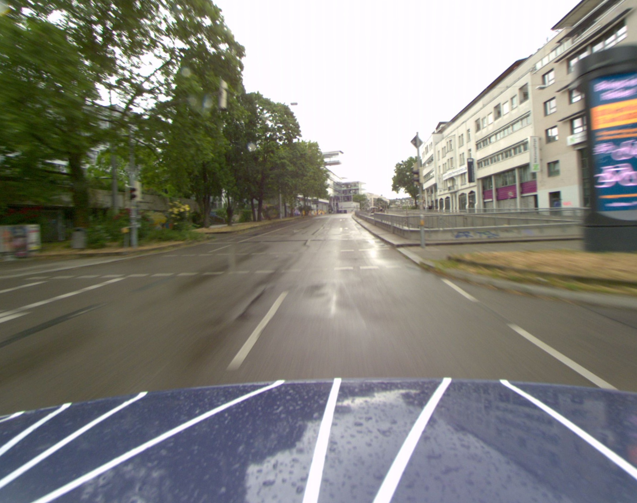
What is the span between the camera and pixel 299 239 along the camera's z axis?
19.7 metres

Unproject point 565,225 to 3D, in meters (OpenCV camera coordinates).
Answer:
(12.29, -1.31, 15.25)

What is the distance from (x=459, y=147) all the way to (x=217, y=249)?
54.1m

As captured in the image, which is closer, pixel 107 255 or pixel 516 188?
pixel 107 255

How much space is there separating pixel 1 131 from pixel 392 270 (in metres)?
14.6

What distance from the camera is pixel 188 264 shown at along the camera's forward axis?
11851mm

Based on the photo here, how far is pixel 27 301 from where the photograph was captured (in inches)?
296

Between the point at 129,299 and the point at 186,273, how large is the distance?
9.18 ft

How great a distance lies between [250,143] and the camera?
32275 millimetres

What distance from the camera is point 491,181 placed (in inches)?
1964

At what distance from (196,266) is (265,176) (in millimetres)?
30489

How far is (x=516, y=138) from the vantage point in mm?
38211

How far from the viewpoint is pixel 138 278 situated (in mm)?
9569

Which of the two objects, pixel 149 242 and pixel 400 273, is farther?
pixel 149 242

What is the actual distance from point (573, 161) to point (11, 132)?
130ft

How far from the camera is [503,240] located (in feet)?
43.6

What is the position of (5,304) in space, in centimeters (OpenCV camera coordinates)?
(-657, 106, 745)

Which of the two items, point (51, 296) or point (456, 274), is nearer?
point (456, 274)

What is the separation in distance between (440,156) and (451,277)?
228 feet

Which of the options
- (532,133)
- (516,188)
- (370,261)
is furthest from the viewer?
(516,188)

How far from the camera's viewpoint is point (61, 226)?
25.6m

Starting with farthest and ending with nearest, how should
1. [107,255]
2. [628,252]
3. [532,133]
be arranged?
[532,133]
[107,255]
[628,252]

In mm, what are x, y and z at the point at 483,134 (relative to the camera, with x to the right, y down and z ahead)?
(25555, -18049, 46875)
